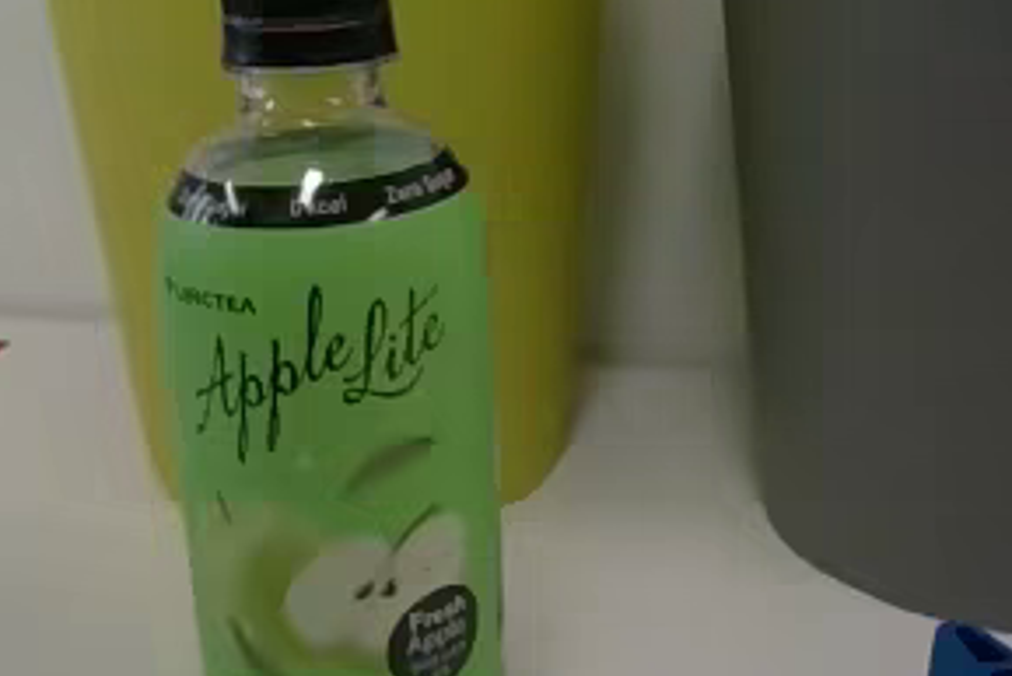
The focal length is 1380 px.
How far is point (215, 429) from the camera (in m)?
0.245
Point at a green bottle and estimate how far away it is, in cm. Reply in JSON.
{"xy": [323, 295], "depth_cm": 23.1}
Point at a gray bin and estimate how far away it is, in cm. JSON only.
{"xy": [1006, 148], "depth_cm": 33.5}
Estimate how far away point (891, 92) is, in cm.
34.6
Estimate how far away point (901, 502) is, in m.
0.389
